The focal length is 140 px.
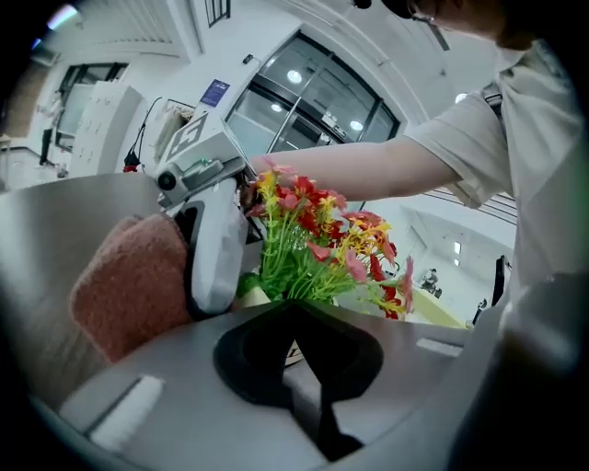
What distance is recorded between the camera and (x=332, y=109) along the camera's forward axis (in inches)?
90.98

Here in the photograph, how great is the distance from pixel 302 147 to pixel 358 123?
1.641 metres

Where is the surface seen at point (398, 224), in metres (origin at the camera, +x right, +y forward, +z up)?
(3.295, 3.800, 0.238)

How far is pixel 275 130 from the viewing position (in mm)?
2166

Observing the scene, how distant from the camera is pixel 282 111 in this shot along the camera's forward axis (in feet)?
6.783

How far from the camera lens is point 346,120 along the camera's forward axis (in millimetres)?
2494

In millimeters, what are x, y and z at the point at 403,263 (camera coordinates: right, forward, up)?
(4727, 5070, -1395)

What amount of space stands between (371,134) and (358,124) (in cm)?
48.1

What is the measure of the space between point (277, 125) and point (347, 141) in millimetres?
1454

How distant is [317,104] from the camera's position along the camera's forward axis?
86.38 inches

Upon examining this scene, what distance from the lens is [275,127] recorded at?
214.5 centimetres

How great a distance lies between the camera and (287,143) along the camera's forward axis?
2.295m

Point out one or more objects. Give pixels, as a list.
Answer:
- flower pot (258, 297)

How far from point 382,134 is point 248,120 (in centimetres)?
334.7

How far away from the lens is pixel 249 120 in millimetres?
1965

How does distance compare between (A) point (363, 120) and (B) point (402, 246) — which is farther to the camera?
(B) point (402, 246)
